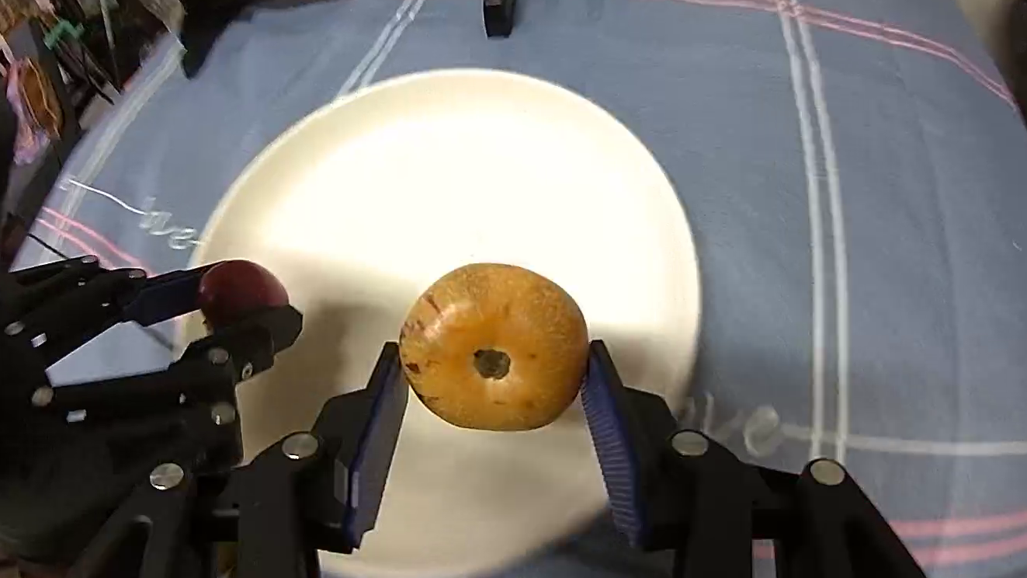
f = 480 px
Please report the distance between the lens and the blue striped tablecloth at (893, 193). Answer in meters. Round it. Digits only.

0.19

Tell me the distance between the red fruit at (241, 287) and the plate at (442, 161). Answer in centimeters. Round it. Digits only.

13

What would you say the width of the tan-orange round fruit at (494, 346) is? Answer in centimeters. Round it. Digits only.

4

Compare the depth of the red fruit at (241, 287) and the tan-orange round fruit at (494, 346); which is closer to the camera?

tan-orange round fruit

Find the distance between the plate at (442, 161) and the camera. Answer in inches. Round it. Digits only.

10

